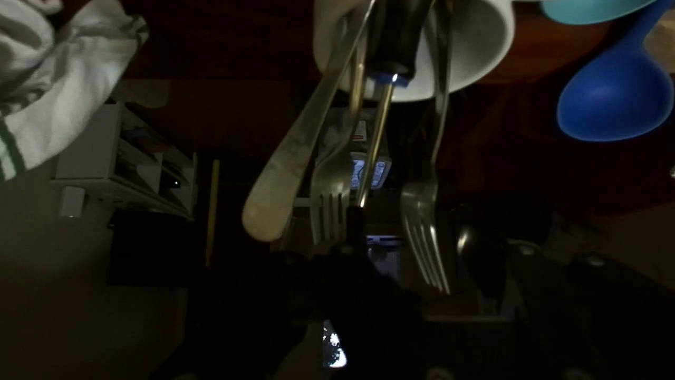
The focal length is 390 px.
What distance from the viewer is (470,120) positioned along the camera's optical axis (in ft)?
6.332

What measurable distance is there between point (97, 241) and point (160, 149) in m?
0.735

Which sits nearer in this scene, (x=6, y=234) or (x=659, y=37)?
(x=659, y=37)

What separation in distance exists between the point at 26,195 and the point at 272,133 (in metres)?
1.526

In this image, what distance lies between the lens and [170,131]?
9.316ft

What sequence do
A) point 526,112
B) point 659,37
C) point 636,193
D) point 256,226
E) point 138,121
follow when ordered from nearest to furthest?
point 256,226 → point 659,37 → point 526,112 → point 636,193 → point 138,121

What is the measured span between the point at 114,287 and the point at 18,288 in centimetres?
79.3

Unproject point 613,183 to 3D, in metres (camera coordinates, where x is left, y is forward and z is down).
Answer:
(-1.345, 1.910, -0.038)

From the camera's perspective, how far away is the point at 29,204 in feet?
6.423

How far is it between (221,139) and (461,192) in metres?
1.871

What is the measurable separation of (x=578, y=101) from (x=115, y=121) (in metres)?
2.417

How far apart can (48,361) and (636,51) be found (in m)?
2.709

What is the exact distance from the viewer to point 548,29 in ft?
1.004

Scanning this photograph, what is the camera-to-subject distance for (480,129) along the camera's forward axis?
6.069 feet

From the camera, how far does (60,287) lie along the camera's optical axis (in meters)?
2.158

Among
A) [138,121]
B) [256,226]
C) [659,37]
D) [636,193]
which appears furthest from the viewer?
[138,121]

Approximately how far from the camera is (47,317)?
6.757ft

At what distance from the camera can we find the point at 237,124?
9.143 ft

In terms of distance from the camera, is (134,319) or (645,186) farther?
(134,319)

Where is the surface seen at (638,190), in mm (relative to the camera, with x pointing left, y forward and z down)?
(-1381, 1791, -4)

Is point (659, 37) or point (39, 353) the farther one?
point (39, 353)

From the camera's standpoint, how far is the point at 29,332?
76.40 inches

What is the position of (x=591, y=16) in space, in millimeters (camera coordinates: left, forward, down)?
(-157, 241, -109)
